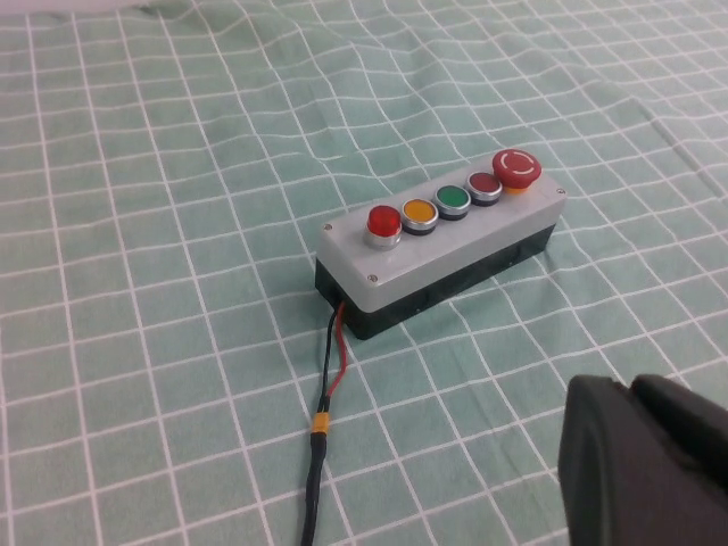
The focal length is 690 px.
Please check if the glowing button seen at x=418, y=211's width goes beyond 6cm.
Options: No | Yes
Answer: No
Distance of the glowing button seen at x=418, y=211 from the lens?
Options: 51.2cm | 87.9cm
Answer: 51.2cm
